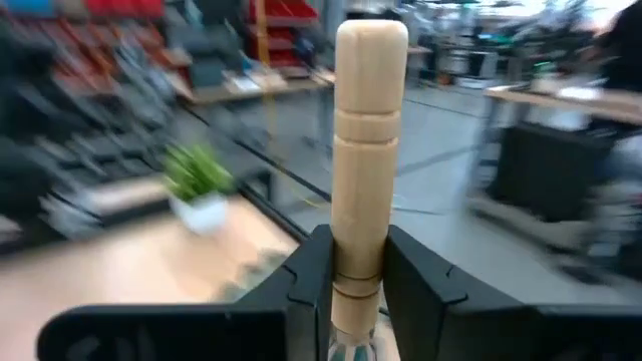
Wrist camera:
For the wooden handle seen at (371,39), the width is 1.5 centimetres.
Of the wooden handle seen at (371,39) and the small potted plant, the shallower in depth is the wooden handle.
